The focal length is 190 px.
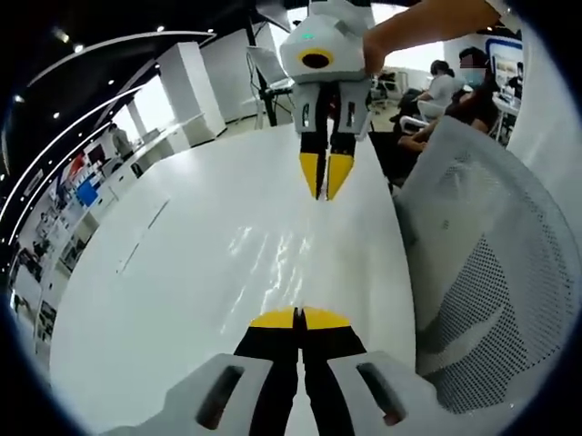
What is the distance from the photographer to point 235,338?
0.19m

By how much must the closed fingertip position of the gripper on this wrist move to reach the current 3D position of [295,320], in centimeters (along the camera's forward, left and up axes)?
(-2.9, -0.2, -0.5)

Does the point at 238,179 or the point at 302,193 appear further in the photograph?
the point at 238,179

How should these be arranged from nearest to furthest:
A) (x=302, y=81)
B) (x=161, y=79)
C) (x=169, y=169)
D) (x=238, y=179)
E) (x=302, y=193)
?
(x=302, y=81), (x=302, y=193), (x=238, y=179), (x=169, y=169), (x=161, y=79)

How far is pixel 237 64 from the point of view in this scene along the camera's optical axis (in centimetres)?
325.6

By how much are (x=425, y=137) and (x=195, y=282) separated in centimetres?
116.7

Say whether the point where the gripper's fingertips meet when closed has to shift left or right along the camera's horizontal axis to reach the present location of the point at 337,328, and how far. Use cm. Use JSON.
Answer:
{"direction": "right", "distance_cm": 2.3}

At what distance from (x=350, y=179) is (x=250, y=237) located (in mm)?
216

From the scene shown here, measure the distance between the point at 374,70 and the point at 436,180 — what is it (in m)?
0.16

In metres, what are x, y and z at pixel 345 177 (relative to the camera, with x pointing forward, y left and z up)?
(0.184, -0.048, 0.041)

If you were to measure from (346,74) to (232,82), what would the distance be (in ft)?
16.14

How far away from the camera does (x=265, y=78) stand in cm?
71.4

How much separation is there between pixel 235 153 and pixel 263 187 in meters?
0.29

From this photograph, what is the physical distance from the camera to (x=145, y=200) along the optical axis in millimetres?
561

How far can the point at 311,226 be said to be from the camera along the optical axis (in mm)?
296

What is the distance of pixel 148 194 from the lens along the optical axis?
58.7cm

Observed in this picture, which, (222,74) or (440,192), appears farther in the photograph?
(222,74)

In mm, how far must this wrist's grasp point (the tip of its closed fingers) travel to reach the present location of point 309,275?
115

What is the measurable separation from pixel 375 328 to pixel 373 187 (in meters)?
0.24

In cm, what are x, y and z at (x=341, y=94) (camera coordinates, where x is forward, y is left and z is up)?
(16.0, -4.5, 12.5)

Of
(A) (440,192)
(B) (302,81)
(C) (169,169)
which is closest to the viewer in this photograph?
(B) (302,81)

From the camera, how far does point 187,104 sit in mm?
3333

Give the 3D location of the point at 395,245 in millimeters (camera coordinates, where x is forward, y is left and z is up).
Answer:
(236, -133, -37)

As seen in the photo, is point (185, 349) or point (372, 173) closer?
point (185, 349)

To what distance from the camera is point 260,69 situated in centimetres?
69.2

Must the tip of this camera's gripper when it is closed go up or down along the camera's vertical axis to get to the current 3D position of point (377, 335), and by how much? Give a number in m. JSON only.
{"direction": "down", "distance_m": 0.072}

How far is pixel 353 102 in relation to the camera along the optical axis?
158mm
